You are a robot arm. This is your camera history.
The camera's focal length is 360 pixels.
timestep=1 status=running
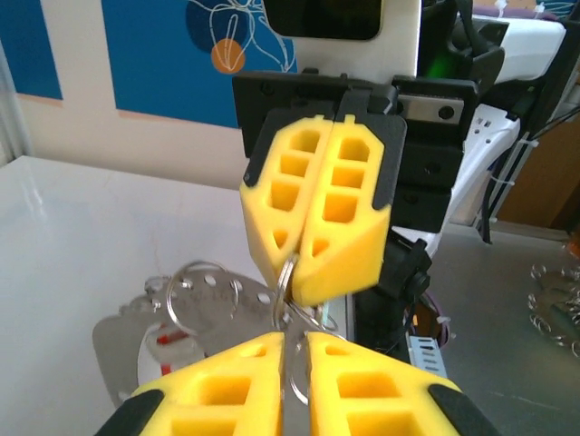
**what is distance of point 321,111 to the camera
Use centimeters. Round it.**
14 cm

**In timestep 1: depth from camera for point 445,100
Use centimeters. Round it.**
14 cm

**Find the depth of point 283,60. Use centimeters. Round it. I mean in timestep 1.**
64 cm

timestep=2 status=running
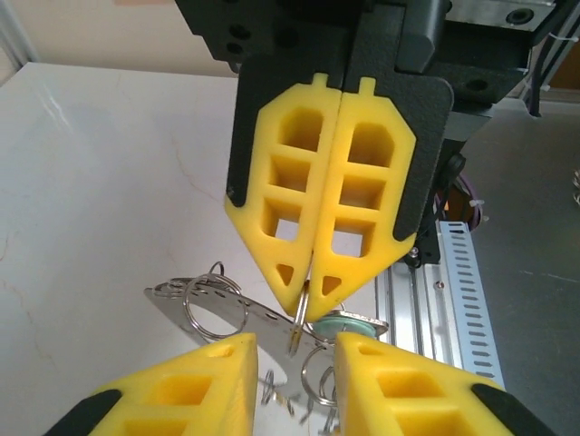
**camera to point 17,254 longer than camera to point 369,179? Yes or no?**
Yes

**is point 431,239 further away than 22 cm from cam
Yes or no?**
Yes

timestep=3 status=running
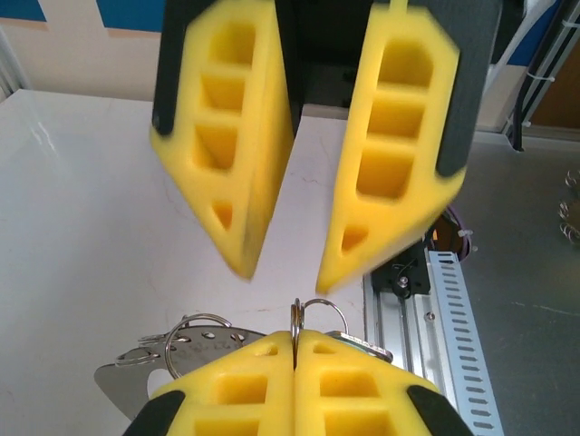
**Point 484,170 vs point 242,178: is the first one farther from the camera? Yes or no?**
Yes

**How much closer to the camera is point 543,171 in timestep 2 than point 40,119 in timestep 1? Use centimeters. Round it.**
20 cm

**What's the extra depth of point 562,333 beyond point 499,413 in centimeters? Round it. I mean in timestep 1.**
11 cm

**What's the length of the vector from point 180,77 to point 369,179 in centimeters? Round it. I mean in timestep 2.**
71 cm

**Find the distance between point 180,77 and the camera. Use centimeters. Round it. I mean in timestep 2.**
70 cm

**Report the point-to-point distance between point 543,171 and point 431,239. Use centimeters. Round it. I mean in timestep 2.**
25 cm

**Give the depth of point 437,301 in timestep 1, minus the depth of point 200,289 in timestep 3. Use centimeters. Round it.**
14 cm

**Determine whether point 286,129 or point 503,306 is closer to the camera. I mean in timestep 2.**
Point 286,129

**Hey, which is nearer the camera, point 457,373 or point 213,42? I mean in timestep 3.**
Point 213,42

